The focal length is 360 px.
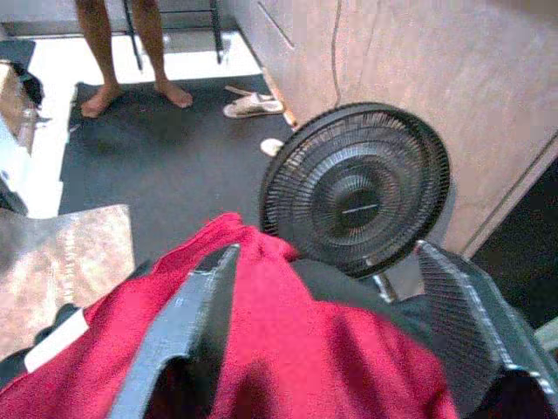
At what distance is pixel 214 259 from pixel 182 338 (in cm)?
2.8

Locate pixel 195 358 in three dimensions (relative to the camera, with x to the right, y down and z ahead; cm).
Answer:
(-1.7, 2.9, 7.0)

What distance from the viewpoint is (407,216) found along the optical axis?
0.651m

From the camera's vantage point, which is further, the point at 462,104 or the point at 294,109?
the point at 294,109

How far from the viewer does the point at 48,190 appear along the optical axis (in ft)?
3.774

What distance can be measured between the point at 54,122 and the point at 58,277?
76.2 cm

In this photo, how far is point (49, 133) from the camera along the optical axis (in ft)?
4.439

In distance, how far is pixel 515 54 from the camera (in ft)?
1.664

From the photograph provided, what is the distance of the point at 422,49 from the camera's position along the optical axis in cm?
67.8

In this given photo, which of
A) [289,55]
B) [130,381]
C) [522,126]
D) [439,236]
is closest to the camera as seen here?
[130,381]

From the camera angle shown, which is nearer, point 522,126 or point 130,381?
point 130,381

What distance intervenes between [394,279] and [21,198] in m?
1.101

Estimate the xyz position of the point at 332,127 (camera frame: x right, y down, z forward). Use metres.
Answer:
(0.070, -0.119, 0.528)

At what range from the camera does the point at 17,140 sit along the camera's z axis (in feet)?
3.772

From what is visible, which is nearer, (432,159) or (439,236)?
(432,159)

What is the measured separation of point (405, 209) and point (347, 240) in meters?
0.117

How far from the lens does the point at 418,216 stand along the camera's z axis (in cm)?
65.7

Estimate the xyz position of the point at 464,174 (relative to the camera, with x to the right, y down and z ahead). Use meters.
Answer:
(0.322, -0.061, 0.647)

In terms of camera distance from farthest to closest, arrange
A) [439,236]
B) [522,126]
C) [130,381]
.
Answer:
1. [439,236]
2. [522,126]
3. [130,381]

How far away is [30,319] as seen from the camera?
0.855 metres

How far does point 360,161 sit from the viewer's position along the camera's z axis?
563 millimetres

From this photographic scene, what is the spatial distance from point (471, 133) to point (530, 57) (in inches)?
5.74
